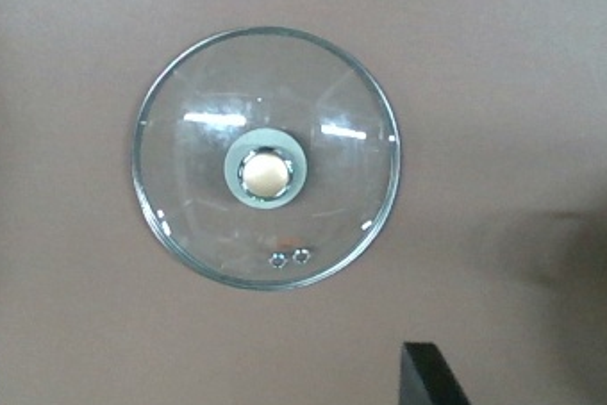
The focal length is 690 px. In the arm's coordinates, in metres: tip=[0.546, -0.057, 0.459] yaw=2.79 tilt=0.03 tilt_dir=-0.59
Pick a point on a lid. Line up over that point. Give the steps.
Lid: at (265, 141)
Where the gripper would land: (246, 152)
Offset right in the image: about 0.015 m
Offset up in the image: about 0.009 m
Image right, in the arm's axes = (cos(yaw), sin(yaw)) = (cos(2.79), sin(2.79)) = (-0.939, 0.344)
Image up, in the arm's axes = (-sin(yaw), cos(yaw)) = (-0.344, -0.939)
Move = offset right * image right + offset up * image up = 0.015 * (-0.939, 0.344) + 0.009 * (-0.344, -0.939) = (-0.017, -0.003) m
Target = tip + move = (0.546, -0.057) + (-0.017, -0.003) = (0.529, -0.060) m
Length of the move = sqrt((-0.017)^2 + (-0.003)^2) = 0.017 m
Lined up before the move (within 0.02 m)? 0.017 < 0.02, so yes
